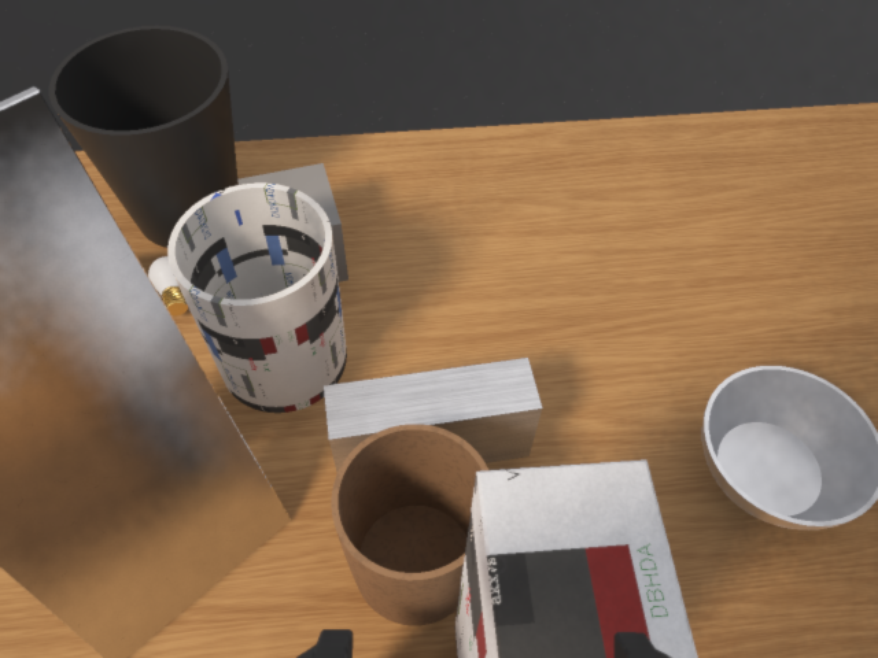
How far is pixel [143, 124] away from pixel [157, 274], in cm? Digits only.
10

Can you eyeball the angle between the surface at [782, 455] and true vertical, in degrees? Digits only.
90

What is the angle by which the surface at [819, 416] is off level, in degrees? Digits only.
63

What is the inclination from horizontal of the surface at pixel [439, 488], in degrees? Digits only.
88

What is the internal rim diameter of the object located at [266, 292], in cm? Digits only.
6

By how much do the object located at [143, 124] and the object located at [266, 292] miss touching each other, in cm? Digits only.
5

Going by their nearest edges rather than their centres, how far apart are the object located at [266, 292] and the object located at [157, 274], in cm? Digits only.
3

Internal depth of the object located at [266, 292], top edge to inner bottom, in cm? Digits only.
9

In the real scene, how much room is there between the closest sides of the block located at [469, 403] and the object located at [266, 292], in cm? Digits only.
2

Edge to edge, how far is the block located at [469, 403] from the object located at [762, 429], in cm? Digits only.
8

